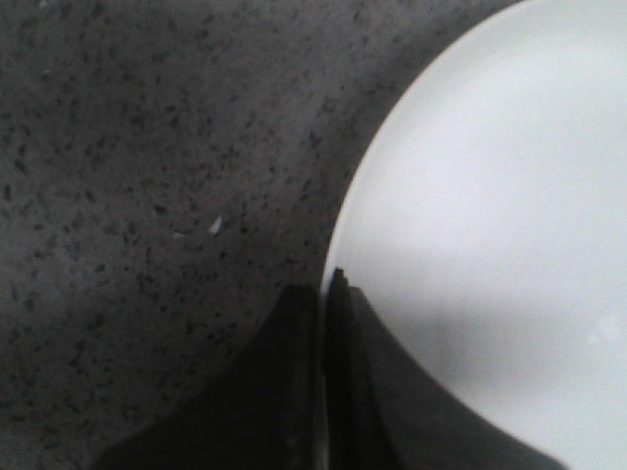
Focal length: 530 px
Camera-to-point at (61, 34) range, in inches? Round it. Say it as you would aloud.
Answer:
Five inches.
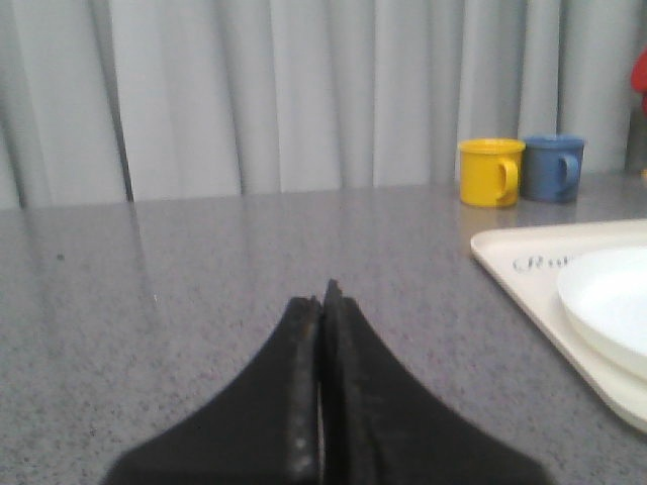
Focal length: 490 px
Camera-to-point at (556, 389) range, in inches? Round it. Say it as you would aloud.
Answer:
Eleven inches.
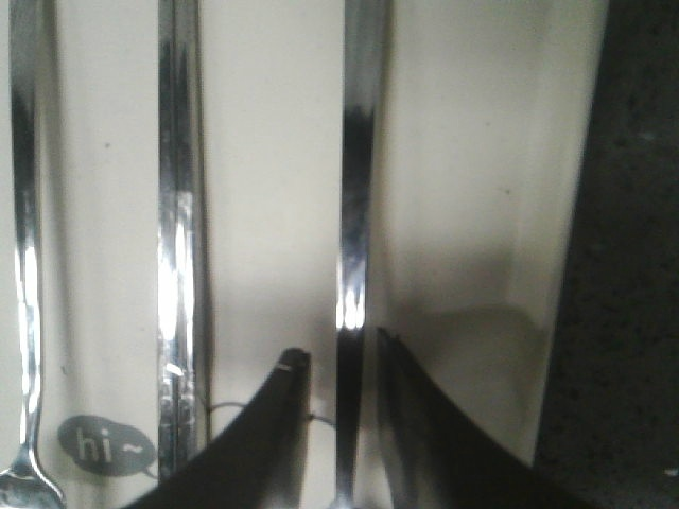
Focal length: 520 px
Camera-to-point at (463, 353) range, in inches? Round it. Say it as you would aloud.
Answer:
Five inches.
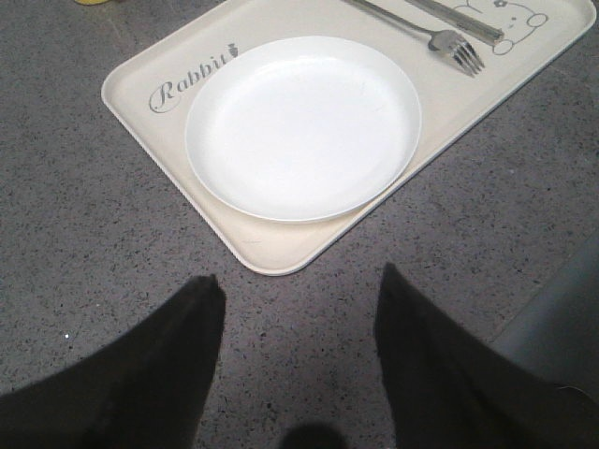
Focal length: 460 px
Camera-to-point at (364, 76) range, in inches? Round it. Say it as you would aloud.
Answer:
Fifteen inches.
